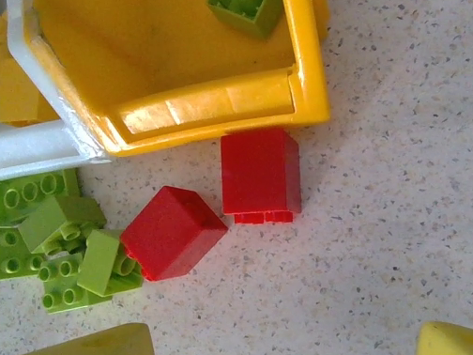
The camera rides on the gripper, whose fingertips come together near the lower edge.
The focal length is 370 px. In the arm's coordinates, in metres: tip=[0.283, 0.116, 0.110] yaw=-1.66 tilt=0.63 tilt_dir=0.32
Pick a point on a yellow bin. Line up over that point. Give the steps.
Yellow bin: at (142, 61)
Spot straight below the gripper: (337, 293)
Gap right in the image ≈ -0.112 m
Gap up in the image ≈ 0.137 m
Image right, in the arm's axes = (cos(yaw), sin(yaw)) = (cos(-1.66), sin(-1.66)) = (-0.089, -0.996)
Image up, in the arm's axes = (-sin(yaw), cos(yaw)) = (0.996, -0.089)
Move = gap right · image right + gap up · image up = -0.112 · (-0.089, -0.996) + 0.137 · (0.996, -0.089) = (0.146, 0.099) m
Goal = tip + move = (0.283, 0.116) + (0.146, 0.099) = (0.429, 0.215) m
Distance to move = √(0.146² + 0.099²) = 0.176 m
Lined up already (within 0.02 m)? 0.176 ≥ 0.02, so no
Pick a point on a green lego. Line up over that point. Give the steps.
Green lego: at (17, 197)
Spot straight below the gripper: (337, 293)
Gap right in the image ≈ -0.211 m
Gap up in the image ≈ 0.059 m
Image right, in the arm's axes = (cos(yaw), sin(yaw)) = (cos(-1.66), sin(-1.66)) = (-0.089, -0.996)
Image up, in the arm's axes = (-sin(yaw), cos(yaw)) = (0.996, -0.089)
Move = gap right · image right + gap up · image up = -0.211 · (-0.089, -0.996) + 0.059 · (0.996, -0.089) = (0.078, 0.205) m
Goal = tip + move = (0.283, 0.116) + (0.078, 0.205) = (0.361, 0.321) m
Distance to move = √(0.078² + 0.205²) = 0.219 m
Lined up already (within 0.02 m)? 0.219 ≥ 0.02, so no
